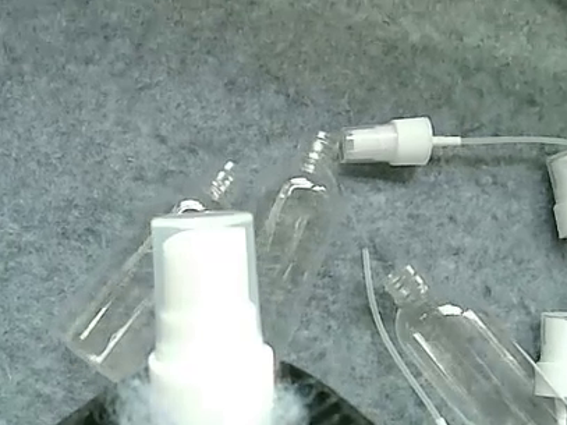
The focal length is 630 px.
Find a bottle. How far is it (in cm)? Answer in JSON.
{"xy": [474, 365], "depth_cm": 31.4}
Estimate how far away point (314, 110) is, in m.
0.322
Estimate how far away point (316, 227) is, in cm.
31.7
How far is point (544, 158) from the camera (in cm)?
32.5
